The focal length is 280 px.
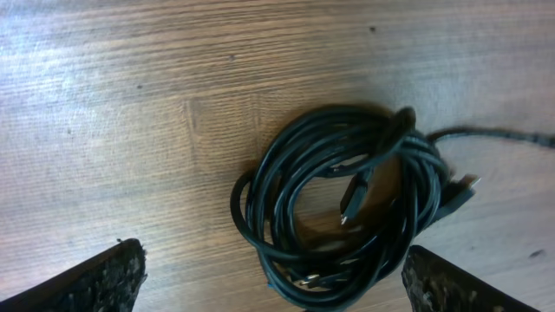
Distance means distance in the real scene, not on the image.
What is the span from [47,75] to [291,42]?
121 mm

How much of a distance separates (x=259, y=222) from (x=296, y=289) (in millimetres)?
48

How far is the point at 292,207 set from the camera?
0.553 feet

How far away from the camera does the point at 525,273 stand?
0.266m

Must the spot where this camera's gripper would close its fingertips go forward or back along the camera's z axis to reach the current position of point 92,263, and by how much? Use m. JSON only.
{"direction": "back", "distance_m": 0.024}

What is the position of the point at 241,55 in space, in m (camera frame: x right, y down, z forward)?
(-0.019, -0.053, 0.149)

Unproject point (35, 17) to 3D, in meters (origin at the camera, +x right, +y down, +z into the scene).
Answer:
(-0.108, -0.062, 0.124)

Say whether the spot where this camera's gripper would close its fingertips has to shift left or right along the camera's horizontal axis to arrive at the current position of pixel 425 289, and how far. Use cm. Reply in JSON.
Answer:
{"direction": "right", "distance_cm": 4.5}

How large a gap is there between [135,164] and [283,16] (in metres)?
0.112

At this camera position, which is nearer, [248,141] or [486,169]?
[248,141]

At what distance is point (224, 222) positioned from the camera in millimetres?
177

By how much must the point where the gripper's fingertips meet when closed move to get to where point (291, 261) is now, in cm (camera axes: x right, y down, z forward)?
(0.9, 2.9, 7.3)

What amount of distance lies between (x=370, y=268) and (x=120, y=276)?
0.148 meters

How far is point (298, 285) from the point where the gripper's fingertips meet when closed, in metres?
0.097

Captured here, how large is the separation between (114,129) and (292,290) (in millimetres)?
137

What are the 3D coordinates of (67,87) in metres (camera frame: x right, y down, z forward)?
(-0.103, -0.033, 0.135)

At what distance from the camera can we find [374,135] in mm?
166

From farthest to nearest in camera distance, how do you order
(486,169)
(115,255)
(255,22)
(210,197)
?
1. (486,169)
2. (210,197)
3. (255,22)
4. (115,255)

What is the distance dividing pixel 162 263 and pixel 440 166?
18.6 centimetres

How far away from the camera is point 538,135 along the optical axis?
0.215 m

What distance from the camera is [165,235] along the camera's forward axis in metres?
0.170

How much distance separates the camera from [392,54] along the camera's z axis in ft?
0.550

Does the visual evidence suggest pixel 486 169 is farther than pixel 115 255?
Yes

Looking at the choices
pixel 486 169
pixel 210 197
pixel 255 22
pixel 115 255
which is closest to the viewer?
pixel 115 255

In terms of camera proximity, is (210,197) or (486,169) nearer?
(210,197)

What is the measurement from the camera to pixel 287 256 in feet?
0.544

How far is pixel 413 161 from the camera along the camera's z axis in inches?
6.81
